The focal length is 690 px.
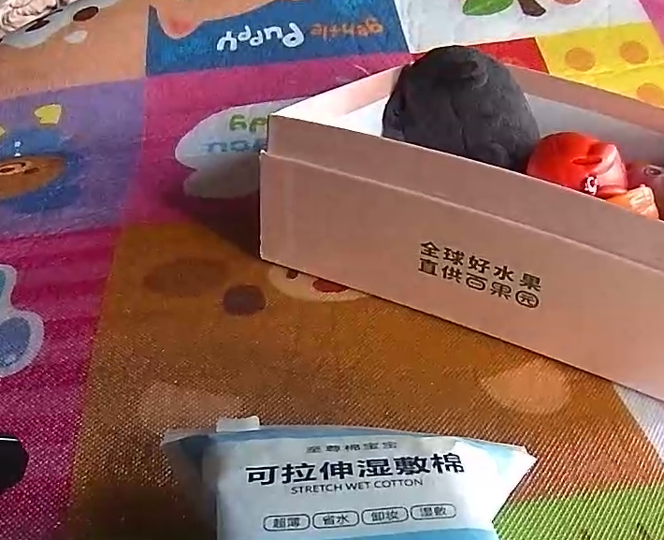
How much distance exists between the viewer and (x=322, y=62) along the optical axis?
50.9 cm

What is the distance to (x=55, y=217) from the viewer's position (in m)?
0.36

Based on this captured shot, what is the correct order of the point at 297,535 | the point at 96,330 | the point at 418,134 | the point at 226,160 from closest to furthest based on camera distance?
the point at 297,535
the point at 96,330
the point at 418,134
the point at 226,160

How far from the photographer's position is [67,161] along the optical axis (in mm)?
434

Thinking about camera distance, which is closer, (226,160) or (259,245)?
(259,245)

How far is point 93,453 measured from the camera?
0.21m

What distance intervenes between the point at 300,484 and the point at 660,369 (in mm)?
169

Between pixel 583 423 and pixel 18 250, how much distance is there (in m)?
0.27

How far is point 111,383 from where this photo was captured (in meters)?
0.24

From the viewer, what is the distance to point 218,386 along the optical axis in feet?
0.79

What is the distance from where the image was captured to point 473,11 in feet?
1.73

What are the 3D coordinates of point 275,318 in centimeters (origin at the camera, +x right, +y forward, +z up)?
(-2.2, 27.8, -1.9)

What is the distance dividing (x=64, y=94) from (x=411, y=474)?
0.45 meters

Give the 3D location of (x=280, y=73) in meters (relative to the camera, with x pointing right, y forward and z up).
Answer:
(-0.039, 0.502, 0.146)

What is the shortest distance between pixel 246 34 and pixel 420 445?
0.46m

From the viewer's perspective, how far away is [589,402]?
24.0 centimetres

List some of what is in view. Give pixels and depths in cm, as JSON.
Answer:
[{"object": "dark plush", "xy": [460, 102], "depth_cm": 34.2}, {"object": "red toy", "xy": [582, 163], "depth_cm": 30.4}, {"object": "pink cardboard box", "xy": [508, 274], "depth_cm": 25.5}]

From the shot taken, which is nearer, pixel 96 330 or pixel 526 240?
pixel 526 240
